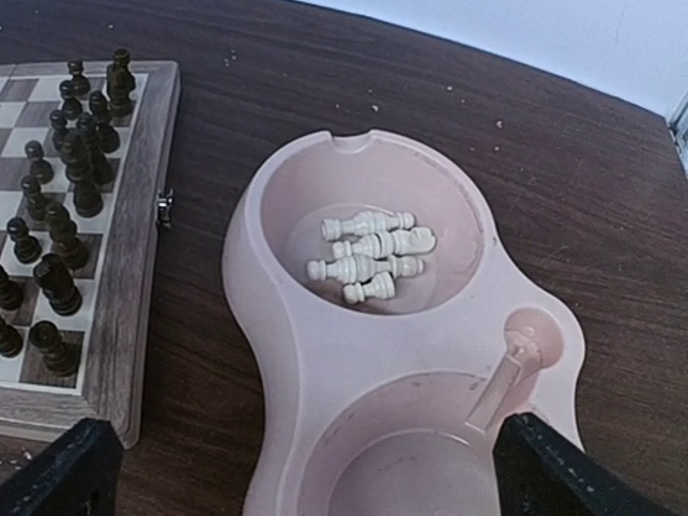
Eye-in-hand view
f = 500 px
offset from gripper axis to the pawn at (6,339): Left: 14 cm, then down: 6 cm
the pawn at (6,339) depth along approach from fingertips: 9 cm
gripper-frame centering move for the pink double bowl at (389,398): Right: 4 cm, then down: 8 cm
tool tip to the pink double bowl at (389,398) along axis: 8 cm
